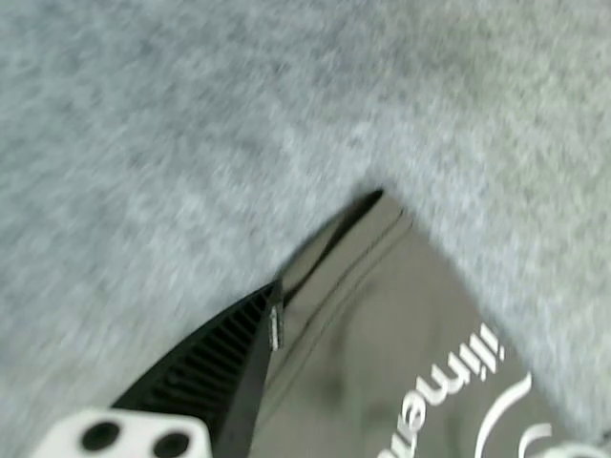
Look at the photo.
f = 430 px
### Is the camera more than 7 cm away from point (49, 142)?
yep

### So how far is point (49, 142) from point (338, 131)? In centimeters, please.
10.5 cm

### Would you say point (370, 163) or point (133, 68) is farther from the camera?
point (370, 163)

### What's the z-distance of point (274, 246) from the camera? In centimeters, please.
17.3 cm

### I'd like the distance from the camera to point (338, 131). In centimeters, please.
17.3 cm

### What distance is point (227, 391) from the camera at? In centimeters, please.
8.8 cm

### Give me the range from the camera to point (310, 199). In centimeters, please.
17.4 cm

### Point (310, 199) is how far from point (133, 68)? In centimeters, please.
8.0 cm

